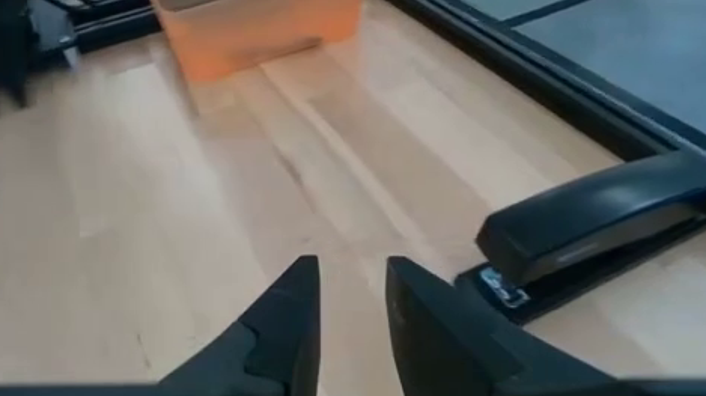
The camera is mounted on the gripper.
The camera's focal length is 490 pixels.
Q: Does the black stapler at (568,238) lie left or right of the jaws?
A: right
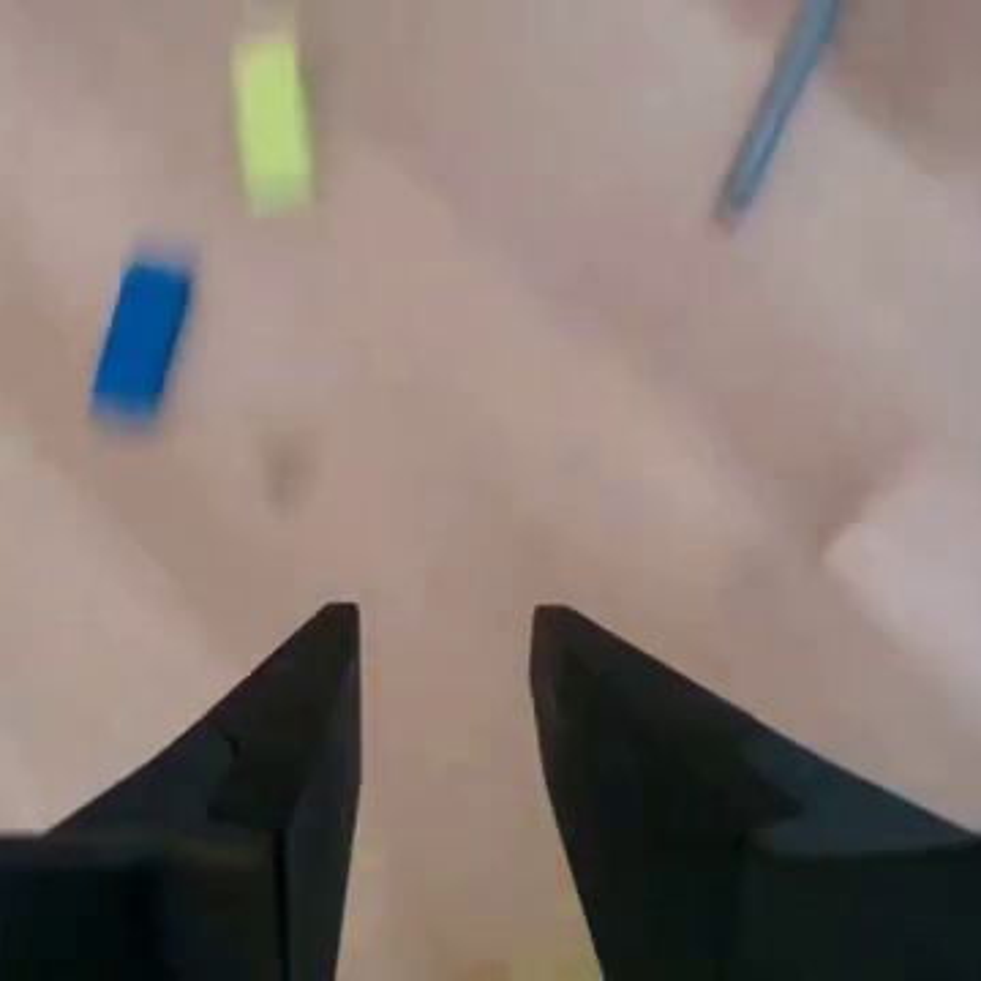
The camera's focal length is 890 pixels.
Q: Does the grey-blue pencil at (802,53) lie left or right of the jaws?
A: right
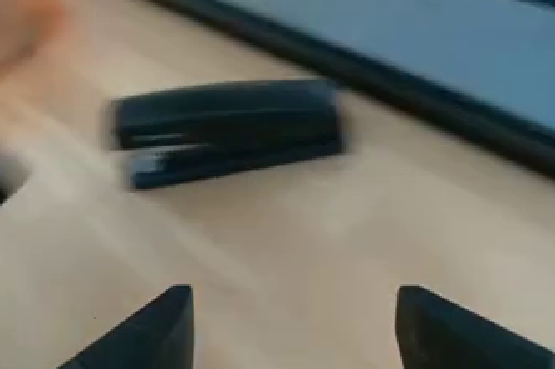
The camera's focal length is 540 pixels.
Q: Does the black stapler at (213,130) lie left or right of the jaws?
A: left
